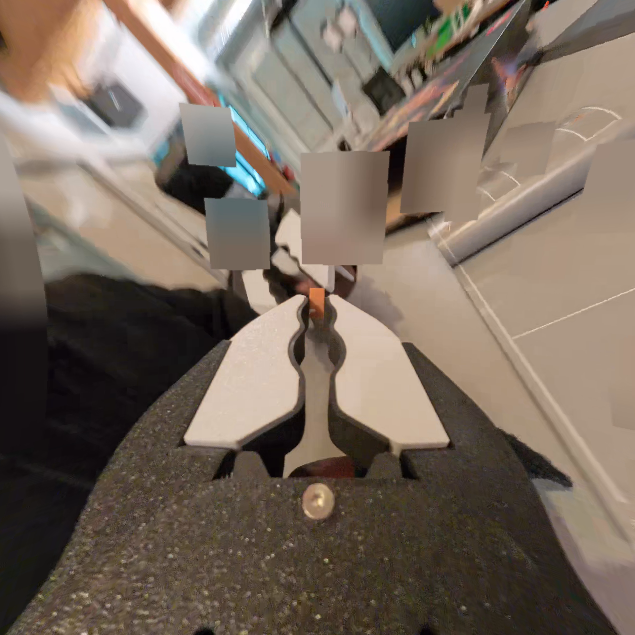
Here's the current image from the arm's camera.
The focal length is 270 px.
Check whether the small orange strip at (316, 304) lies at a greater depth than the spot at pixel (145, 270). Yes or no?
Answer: no
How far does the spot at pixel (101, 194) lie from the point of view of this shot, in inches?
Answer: 105.8 inches
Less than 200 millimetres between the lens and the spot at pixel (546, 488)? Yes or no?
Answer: yes
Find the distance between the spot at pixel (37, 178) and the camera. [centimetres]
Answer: 221.2 centimetres
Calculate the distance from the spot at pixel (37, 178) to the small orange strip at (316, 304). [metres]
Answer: 3.325 metres
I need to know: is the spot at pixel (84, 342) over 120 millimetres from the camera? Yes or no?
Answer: yes
